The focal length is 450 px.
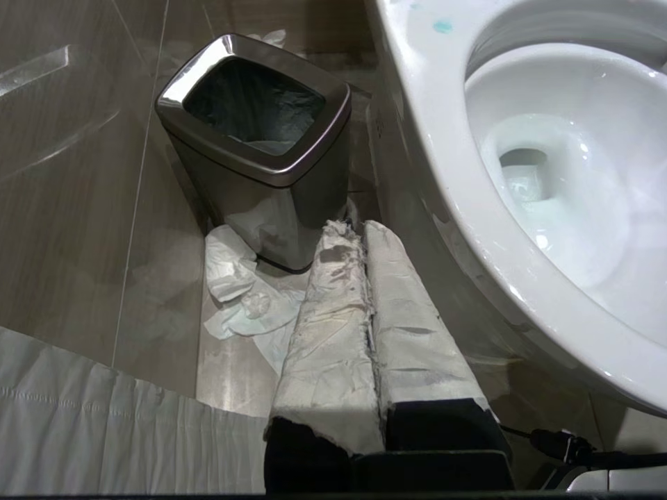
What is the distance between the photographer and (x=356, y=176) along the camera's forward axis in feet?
2.898

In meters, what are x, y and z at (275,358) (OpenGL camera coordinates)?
(-0.091, -0.171, -0.699)

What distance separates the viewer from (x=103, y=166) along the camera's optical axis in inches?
17.43

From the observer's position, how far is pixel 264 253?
0.750 meters

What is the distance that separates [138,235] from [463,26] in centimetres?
41.3

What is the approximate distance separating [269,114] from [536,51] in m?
0.356

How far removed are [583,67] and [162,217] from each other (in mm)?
542

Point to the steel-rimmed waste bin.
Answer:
[256, 146]

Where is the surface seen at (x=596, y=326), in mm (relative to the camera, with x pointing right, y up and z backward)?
(184, -54, -320)

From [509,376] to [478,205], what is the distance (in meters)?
0.406

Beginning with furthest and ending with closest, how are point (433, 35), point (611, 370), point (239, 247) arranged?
point (239, 247)
point (433, 35)
point (611, 370)

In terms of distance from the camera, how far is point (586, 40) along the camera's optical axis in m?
0.510

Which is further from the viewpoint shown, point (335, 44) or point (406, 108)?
point (335, 44)

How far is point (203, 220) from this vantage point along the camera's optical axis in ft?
2.570

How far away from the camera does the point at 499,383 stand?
0.667 metres

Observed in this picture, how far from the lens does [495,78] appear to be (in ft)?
1.654

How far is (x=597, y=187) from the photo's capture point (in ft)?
1.798
